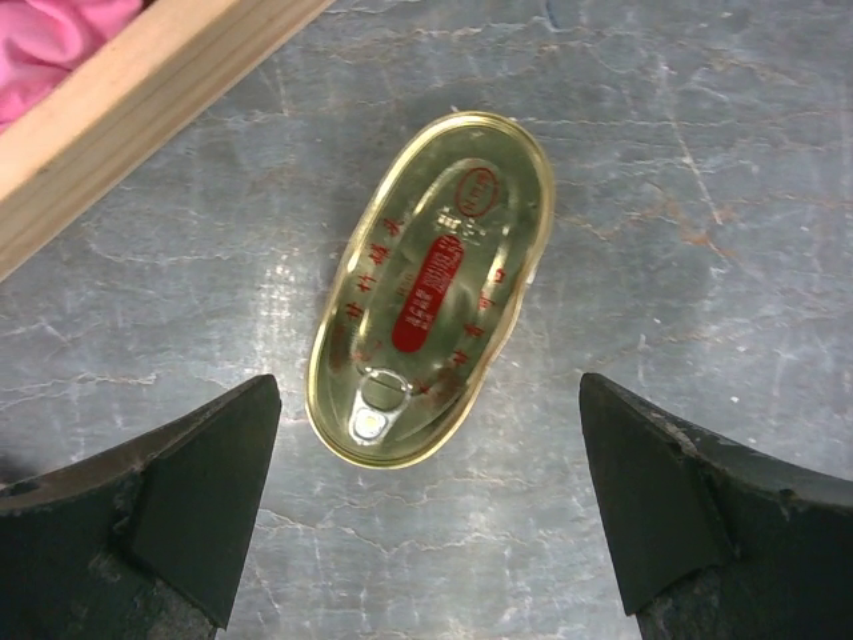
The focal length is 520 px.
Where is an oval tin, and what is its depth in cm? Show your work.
Position in the image: (445, 247)
Edges: (344, 459), (512, 121)
Size in the image = √((512 - 344)² + (459 - 121)²) = 377 px
True size ≈ 14.9 cm
Depth = focal length · true size / size in the image = 520 · 14.9 / 377 = 20.6 cm
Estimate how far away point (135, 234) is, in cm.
23.0
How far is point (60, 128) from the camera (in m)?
0.174
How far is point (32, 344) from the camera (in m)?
0.232
